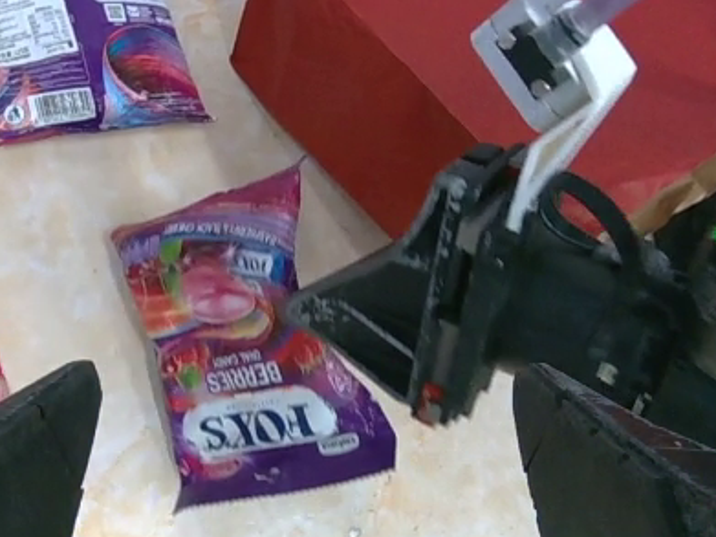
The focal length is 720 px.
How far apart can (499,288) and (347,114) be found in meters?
0.224

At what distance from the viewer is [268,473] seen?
373 mm

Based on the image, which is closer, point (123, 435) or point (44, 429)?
point (44, 429)

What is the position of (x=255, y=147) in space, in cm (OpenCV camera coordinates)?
(-7.1, -8.3, 49.3)

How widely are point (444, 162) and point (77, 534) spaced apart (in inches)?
11.11

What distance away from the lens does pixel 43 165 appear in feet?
1.359

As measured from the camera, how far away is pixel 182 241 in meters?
0.392

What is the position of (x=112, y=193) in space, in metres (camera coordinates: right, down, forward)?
(-0.151, -0.046, 0.432)

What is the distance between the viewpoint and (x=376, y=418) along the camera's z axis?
1.179 ft

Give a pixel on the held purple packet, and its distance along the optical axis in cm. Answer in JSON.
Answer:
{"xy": [248, 354], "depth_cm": 38.0}

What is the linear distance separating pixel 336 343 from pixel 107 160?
0.709 ft

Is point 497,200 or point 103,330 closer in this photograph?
point 497,200

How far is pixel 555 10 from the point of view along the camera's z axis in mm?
217

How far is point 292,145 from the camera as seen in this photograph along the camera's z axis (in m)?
0.509

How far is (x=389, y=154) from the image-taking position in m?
0.420

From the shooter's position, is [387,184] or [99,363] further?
[387,184]

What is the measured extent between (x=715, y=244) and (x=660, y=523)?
114 millimetres

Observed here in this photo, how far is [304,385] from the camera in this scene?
0.369 m
